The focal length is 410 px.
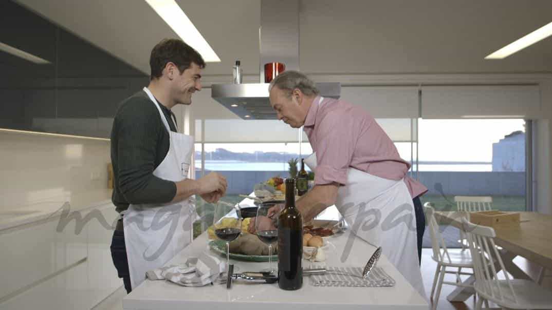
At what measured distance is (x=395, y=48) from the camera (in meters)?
4.22

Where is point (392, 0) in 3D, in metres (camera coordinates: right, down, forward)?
(0.85, -1.13, 2.98)

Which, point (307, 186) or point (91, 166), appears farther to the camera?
point (91, 166)

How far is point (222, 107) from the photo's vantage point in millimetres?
5707

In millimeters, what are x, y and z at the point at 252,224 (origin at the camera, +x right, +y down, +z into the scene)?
(-75, 220, 1305)

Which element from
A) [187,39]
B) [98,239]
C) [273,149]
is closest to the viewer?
[98,239]

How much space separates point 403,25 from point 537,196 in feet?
11.9

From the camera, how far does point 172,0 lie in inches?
117

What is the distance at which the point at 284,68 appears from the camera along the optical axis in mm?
2871

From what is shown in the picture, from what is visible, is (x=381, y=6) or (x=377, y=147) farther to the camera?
(x=381, y=6)

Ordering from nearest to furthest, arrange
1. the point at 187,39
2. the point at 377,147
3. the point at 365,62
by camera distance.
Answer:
the point at 377,147, the point at 187,39, the point at 365,62

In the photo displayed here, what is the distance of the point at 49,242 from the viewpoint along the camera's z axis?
273 centimetres

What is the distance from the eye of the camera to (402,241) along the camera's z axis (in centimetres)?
169

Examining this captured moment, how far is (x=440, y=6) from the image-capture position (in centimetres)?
309

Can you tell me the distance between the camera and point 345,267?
124cm

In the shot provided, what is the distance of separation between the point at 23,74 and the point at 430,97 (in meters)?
4.65

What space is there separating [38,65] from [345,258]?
8.89 feet

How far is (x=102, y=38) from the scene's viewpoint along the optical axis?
12.6ft

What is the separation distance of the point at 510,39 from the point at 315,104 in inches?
121

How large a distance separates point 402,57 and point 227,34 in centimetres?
204

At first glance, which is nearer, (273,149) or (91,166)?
(91,166)

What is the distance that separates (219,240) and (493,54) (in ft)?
13.7

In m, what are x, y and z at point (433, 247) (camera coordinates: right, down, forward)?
(1.31, 0.77, 3.41)
